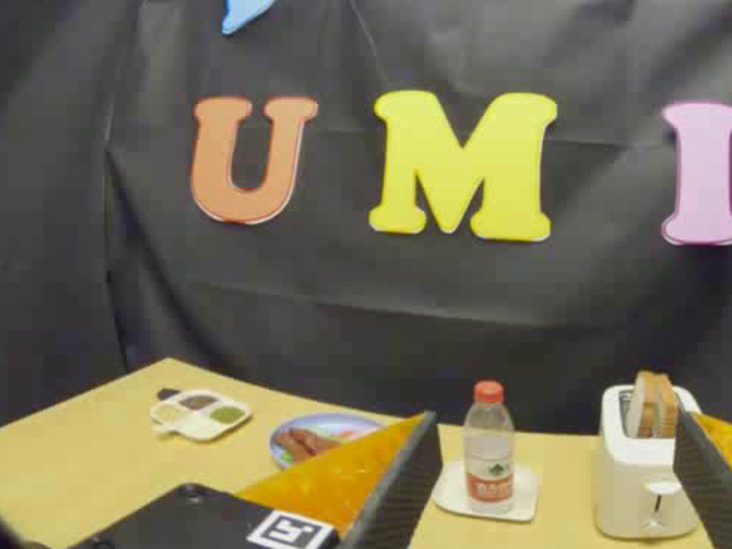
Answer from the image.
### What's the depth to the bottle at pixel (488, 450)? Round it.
The bottle at pixel (488, 450) sits about 49 cm away.

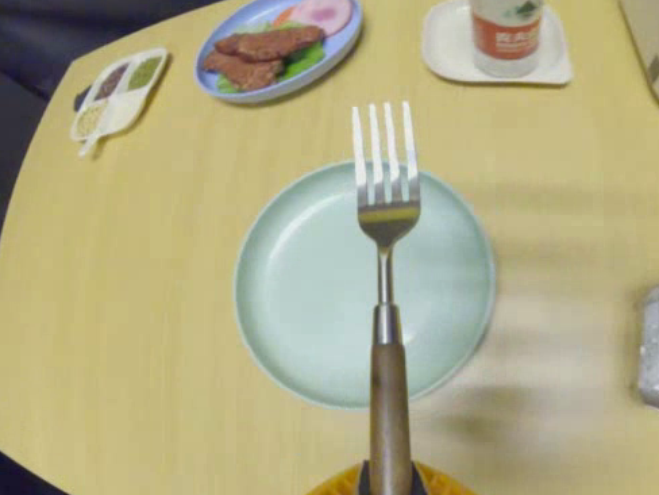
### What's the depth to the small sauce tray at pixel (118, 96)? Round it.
The small sauce tray at pixel (118, 96) sits about 53 cm away.

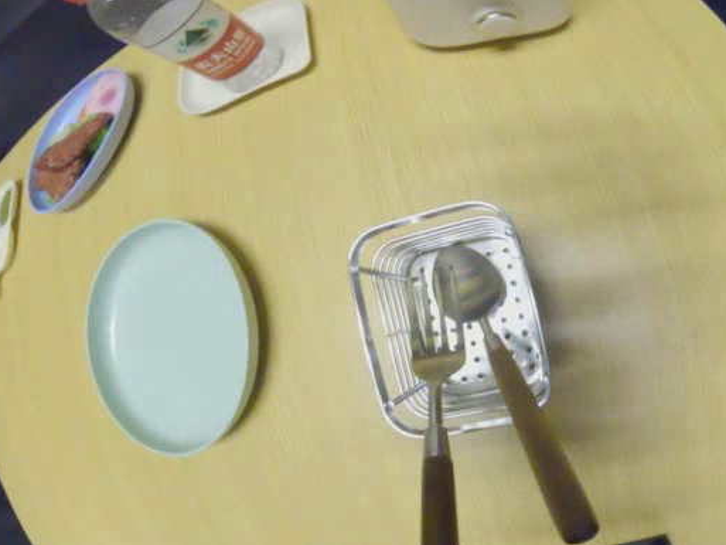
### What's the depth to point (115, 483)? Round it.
Point (115, 483) sits about 39 cm away.

